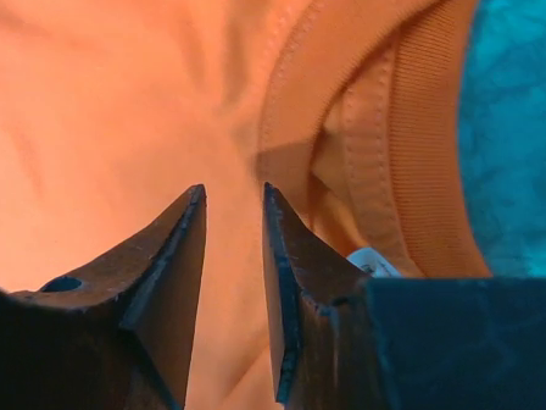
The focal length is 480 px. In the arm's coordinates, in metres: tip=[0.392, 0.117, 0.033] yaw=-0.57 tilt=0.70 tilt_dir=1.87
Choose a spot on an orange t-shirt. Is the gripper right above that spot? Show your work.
Orange t-shirt: at (95, 31)
Where the gripper would land: (257, 177)
Gap right in the image ≈ -0.073 m
Gap up in the image ≈ 0.040 m
Image right, in the arm's axes = (cos(yaw), sin(yaw)) = (cos(-0.57), sin(-0.57)) = (0.842, -0.540)
Image up, in the arm's axes = (-sin(yaw), cos(yaw)) = (0.540, 0.842)
Move = gap right * image right + gap up * image up = -0.073 * (0.842, -0.540) + 0.040 * (0.540, 0.842) = (-0.040, 0.073) m
Goal = tip + move = (0.392, 0.117) + (-0.040, 0.073) = (0.352, 0.190) m
Length of the move = sqrt((-0.040)^2 + 0.073^2) = 0.083 m
Lined up (within 0.02 m)? 0.083 >= 0.02, so no
